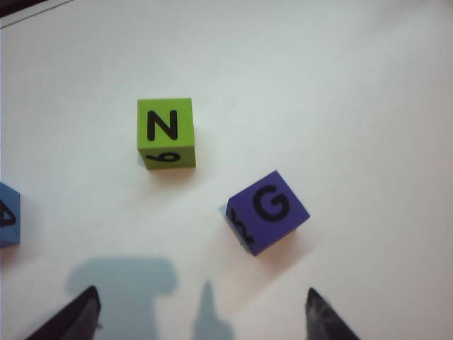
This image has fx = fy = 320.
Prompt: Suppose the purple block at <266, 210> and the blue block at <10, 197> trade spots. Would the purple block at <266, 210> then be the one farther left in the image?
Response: yes

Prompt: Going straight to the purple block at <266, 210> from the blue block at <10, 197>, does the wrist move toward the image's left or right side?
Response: right

